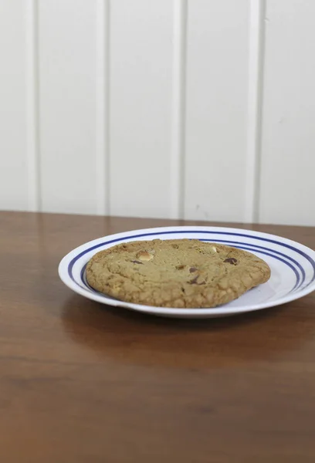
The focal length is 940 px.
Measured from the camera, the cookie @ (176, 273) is 58 cm away.
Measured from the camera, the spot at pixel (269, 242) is 67 cm away.
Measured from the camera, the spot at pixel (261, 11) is 82 cm away.
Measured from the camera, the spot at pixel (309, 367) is 51 cm away.
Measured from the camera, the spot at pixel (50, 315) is 58 cm away.
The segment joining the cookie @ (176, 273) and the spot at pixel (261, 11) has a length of 33 cm.
